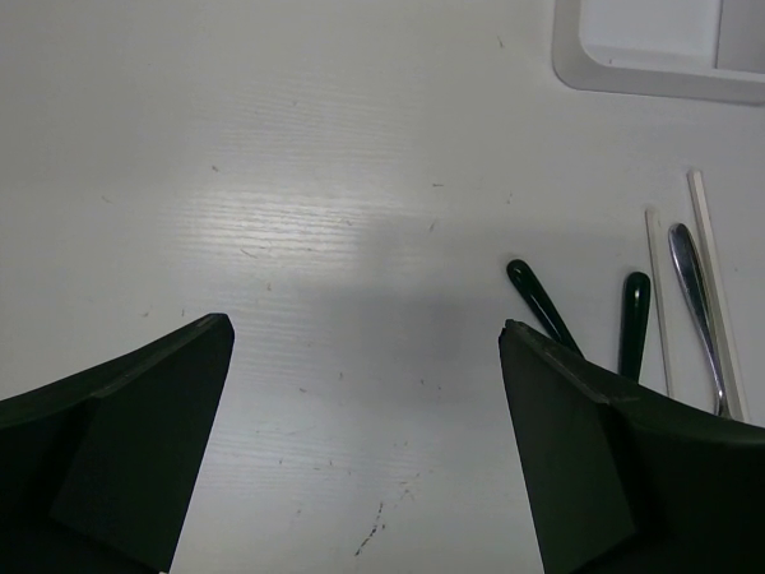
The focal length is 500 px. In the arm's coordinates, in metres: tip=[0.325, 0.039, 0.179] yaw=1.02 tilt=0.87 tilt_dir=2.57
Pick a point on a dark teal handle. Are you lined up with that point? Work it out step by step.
Dark teal handle: at (639, 286)
Going straight down, the gripper lands at: (367, 296)
Gap right in the picture ≈ 0.170 m
Gap up in the picture ≈ 0.007 m
Picture right, in the arm's axes = (cos(yaw), sin(yaw)) = (cos(1.02), sin(1.02)) = (0.523, 0.852)
Picture up, in the arm's axes = (-sin(yaw), cos(yaw)) = (-0.852, 0.523)
Move = gap right × picture right + gap up × picture up = 0.170 × (0.523, 0.852) + 0.007 × (-0.852, 0.523) = (0.083, 0.149) m
Goal = tip + move = (0.325, 0.039) + (0.083, 0.149) = (0.408, 0.188) m
Length of the move = √(0.083² + 0.149²) = 0.171 m
Lined up (within 0.02 m)? 0.171 ≥ 0.02, so no
